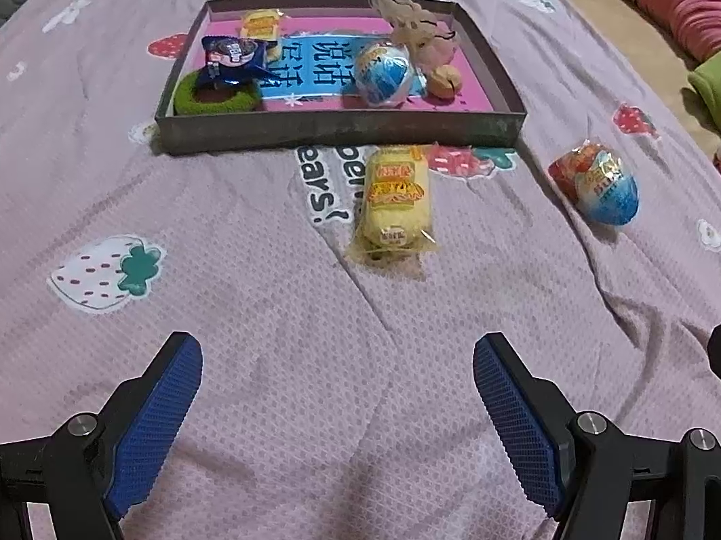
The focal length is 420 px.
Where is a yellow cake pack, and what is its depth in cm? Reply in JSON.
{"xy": [394, 202], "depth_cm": 24.7}
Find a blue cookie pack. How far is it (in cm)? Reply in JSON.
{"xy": [233, 58], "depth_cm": 32.2}
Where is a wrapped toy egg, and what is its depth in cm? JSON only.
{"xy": [599, 182], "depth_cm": 25.5}
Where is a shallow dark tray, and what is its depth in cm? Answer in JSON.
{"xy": [342, 131], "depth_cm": 32.0}
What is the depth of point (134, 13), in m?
0.462
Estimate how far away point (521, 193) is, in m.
0.296
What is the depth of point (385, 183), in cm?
25.9
